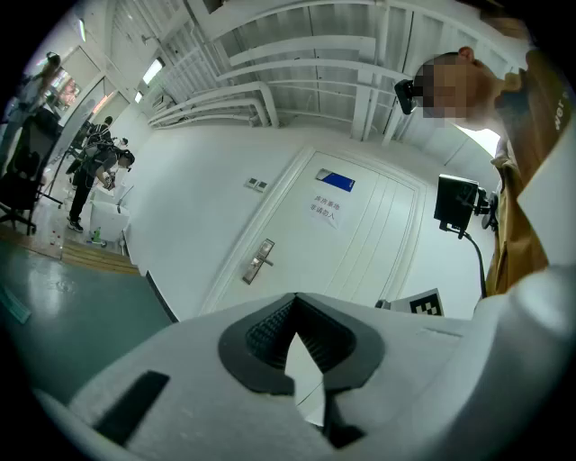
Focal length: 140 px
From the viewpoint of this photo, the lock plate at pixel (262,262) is 89 centimeters away.
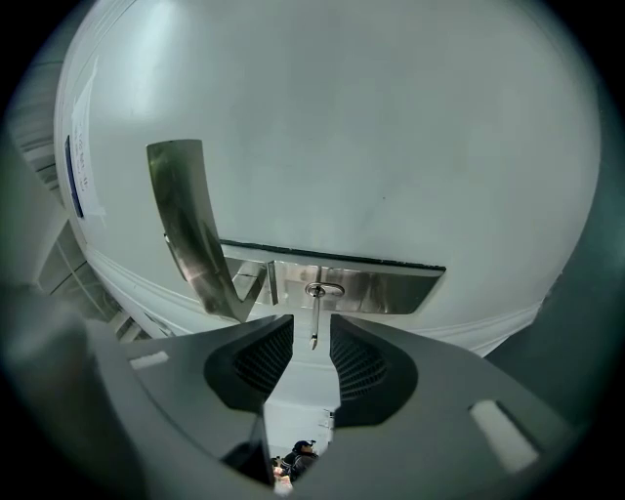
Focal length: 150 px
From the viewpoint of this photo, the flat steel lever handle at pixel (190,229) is 6 centimeters away.
